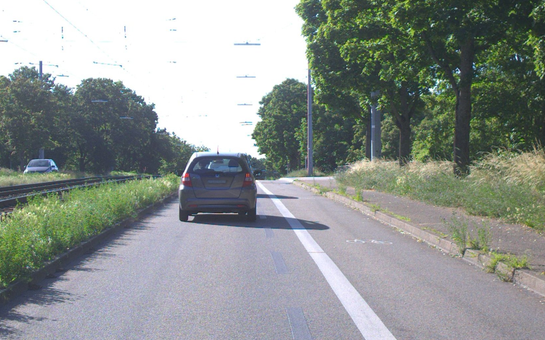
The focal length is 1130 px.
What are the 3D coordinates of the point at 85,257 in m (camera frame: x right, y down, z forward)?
(-2.56, 1.20, 15.54)

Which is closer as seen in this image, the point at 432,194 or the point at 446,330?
the point at 446,330

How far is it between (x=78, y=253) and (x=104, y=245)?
2.60 metres

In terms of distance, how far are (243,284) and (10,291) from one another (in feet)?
9.04

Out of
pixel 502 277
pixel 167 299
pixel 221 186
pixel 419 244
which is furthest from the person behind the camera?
pixel 221 186

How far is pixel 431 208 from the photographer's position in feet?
88.6

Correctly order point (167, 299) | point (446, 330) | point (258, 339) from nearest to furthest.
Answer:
1. point (258, 339)
2. point (446, 330)
3. point (167, 299)

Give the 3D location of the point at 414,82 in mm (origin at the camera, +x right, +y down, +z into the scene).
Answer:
(5343, -3303, 42768)

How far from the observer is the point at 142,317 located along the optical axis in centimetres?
1009

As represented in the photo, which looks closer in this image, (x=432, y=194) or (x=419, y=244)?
(x=419, y=244)

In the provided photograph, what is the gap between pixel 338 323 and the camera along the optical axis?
32.5 feet

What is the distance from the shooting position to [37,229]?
13.8 meters

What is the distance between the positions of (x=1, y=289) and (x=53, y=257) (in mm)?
3174

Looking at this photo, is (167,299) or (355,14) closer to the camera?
(167,299)

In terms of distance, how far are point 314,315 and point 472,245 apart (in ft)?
22.7

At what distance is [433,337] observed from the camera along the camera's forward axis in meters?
9.28

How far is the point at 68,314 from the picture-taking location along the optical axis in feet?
33.7

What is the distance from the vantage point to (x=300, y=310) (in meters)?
10.5

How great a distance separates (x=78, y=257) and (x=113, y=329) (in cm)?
563

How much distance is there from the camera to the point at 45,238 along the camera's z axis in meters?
14.0

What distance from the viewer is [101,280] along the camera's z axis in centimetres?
1286

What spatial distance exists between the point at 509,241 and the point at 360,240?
2.85m

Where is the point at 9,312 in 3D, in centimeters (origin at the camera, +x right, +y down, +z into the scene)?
(-243, 130, 1042)
